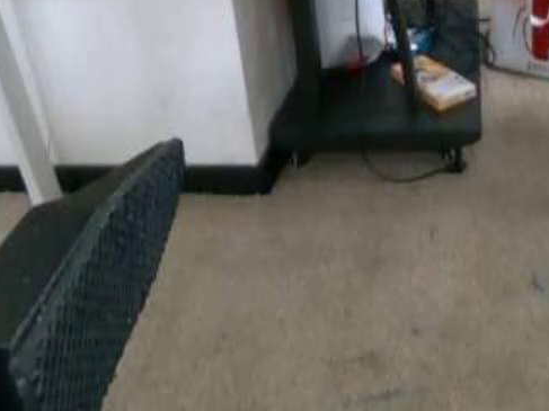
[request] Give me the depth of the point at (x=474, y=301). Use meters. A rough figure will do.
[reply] 0.77 metres
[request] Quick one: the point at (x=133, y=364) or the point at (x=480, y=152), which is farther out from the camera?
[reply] The point at (x=480, y=152)
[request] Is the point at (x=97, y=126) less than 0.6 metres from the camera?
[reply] No
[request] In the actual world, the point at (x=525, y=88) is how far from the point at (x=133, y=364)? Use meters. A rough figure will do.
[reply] 0.93 metres
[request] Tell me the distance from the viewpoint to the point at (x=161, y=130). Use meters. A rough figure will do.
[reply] 1.08 metres
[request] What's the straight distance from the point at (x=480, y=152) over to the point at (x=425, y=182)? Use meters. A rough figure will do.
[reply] 0.14 metres
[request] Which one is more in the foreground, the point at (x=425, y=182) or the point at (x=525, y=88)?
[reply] The point at (x=425, y=182)
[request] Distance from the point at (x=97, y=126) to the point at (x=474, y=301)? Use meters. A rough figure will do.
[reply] 0.76 metres
